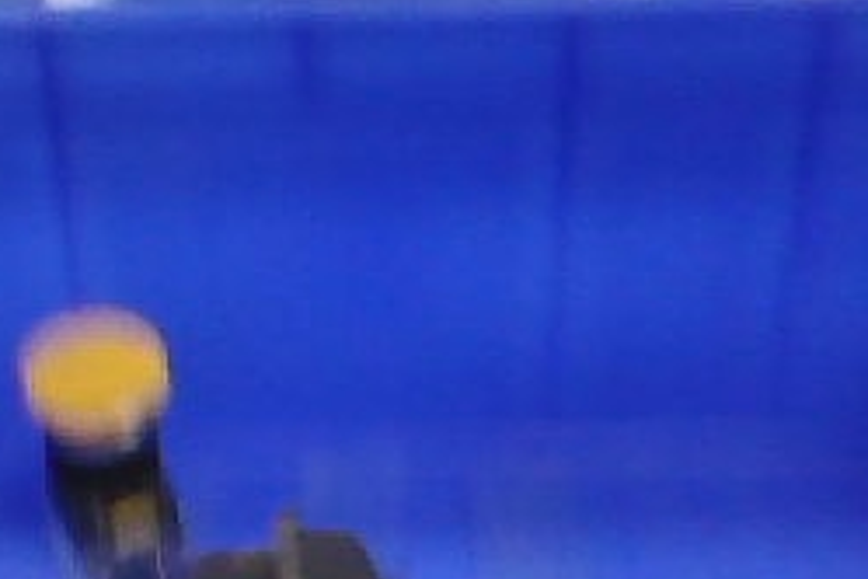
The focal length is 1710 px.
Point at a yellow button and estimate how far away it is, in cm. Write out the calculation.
Pixel: (95, 364)
Endpoints: (22, 378), (169, 378)
Apparent size = 169 - 22 = 147 px
True size ≈ 3.8 cm
Depth = focal length * true size / apparent size = 1710 * 3.8 / 147 = 44.2 cm
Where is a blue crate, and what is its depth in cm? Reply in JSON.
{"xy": [831, 399], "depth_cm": 50.6}
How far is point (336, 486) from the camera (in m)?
0.51
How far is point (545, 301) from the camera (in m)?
0.49
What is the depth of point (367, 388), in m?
0.51
